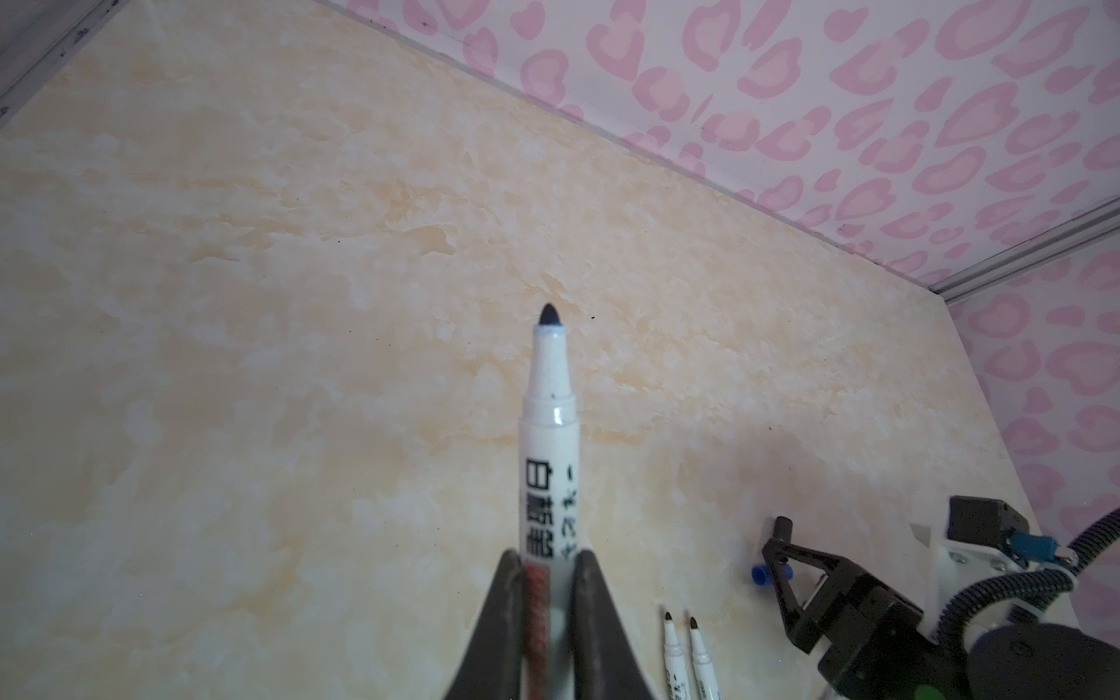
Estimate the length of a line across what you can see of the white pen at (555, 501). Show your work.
Actual size: about 1.2 cm
Edge pixels: (519, 501), (576, 502)
Size in the image = sqrt((576 - 519)^2 + (502 - 501)^2) = 57 px
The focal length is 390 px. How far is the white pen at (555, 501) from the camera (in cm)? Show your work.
Distance = focal length * actual size / size in the image = 390 * 1.2 / 57 = 8.2 cm
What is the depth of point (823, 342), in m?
0.497
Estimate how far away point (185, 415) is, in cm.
22.8
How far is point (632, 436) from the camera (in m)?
0.338
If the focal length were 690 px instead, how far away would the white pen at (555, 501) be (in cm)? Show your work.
Distance = focal length * actual size / size in the image = 690 * 1.2 / 57 = 14.5 cm
